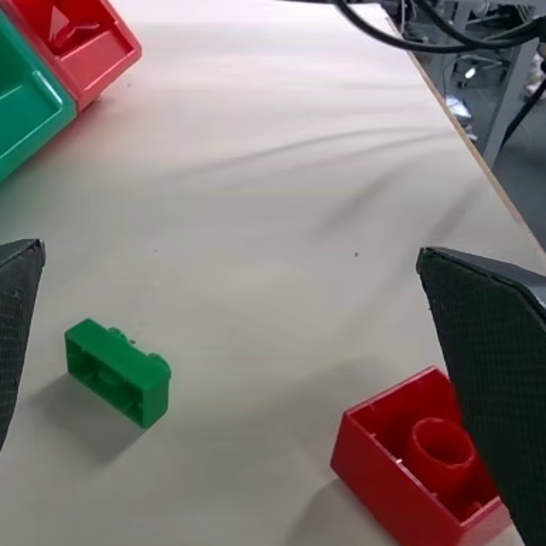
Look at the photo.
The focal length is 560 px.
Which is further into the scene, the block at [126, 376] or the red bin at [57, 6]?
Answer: the red bin
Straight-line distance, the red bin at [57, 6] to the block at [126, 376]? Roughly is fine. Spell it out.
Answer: three hundred one millimetres
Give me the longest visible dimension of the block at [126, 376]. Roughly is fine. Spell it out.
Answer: thirty-four millimetres
